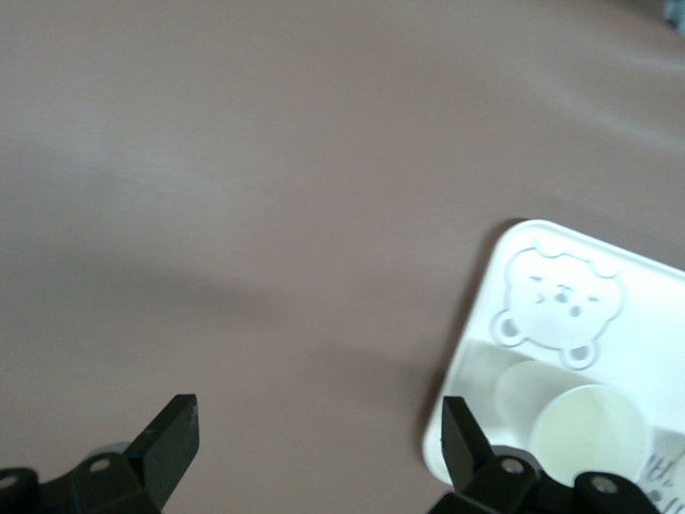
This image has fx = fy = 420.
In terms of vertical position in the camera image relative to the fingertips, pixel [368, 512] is further down.
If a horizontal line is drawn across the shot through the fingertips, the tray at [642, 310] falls above it.
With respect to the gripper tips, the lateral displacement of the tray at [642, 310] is 9.9in right.
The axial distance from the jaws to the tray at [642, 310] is 6.7in.
